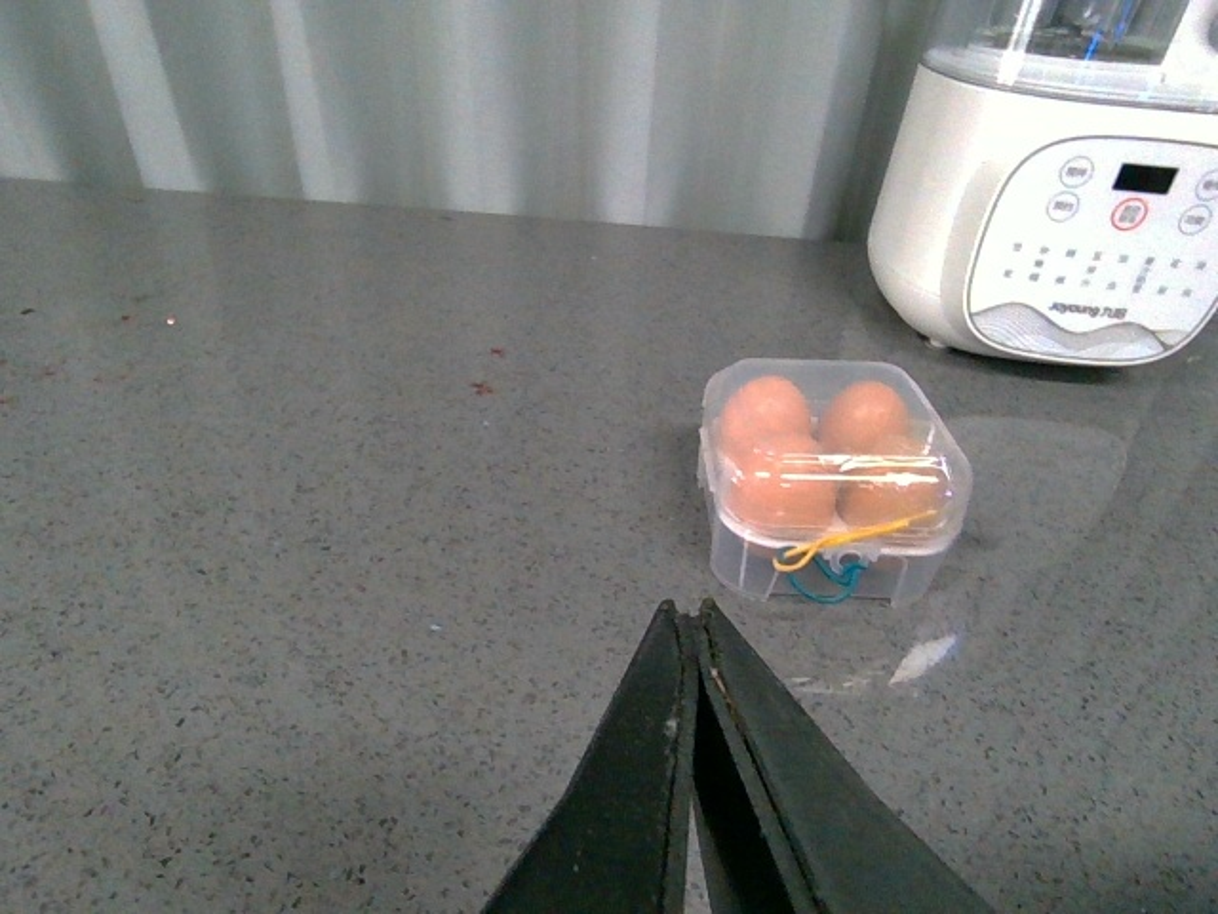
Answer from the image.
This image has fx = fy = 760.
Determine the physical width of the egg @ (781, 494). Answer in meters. ~0.041 meters.
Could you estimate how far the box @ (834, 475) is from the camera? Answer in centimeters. ~29.0 centimeters.
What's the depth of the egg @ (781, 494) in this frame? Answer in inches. ~11.4 inches.
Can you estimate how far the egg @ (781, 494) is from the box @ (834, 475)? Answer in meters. ~0.022 meters.
